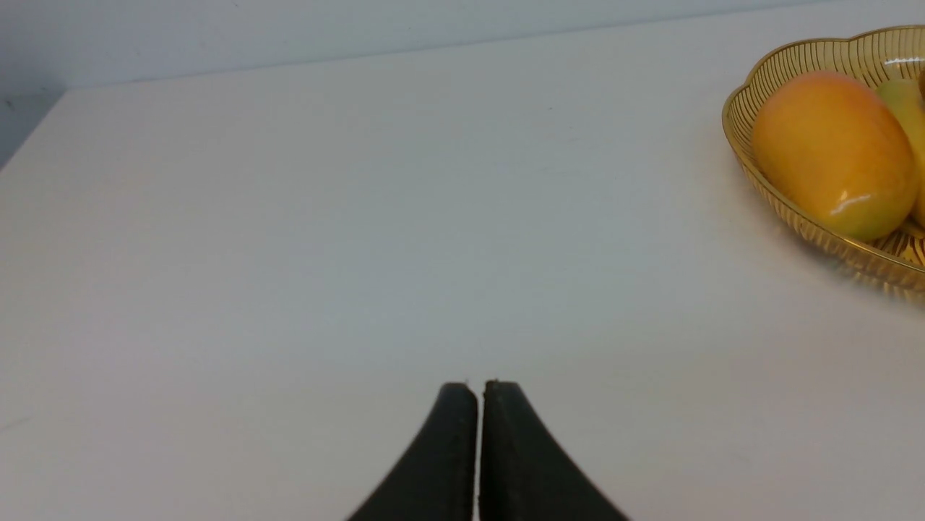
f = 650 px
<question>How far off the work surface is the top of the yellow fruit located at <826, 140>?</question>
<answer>Approx. 5 cm</answer>
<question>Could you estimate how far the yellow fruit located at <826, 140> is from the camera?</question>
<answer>Approx. 33 cm</answer>
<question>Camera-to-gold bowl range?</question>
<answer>Approx. 28 cm</answer>
